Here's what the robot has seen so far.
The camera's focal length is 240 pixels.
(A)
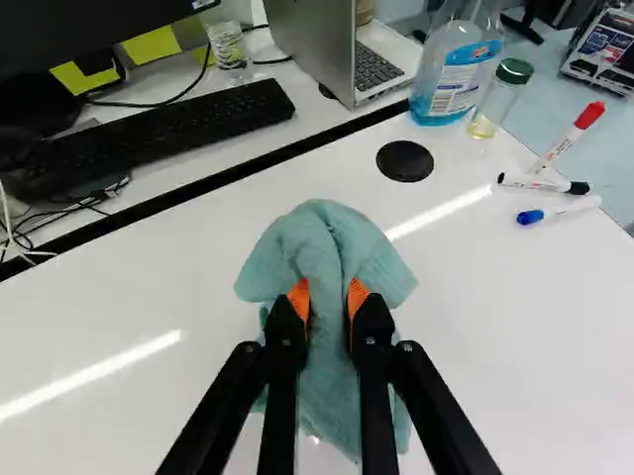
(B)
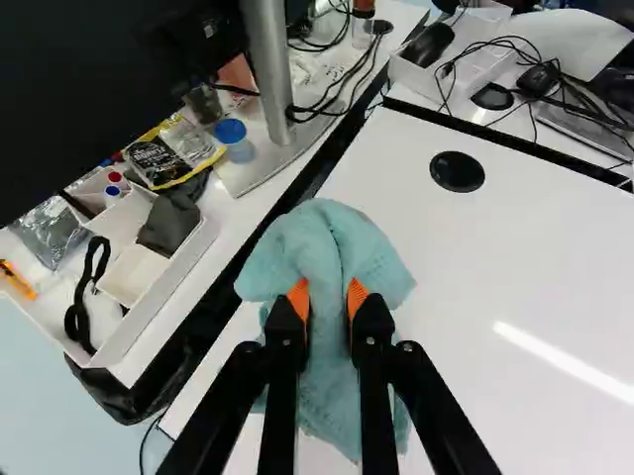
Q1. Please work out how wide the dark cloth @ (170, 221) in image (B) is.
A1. About 6.7 cm.

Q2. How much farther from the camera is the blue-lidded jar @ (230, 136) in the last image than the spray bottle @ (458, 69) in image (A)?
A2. 9.8 cm.

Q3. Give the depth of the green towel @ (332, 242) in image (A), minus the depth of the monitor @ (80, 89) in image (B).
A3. -8.9 cm.

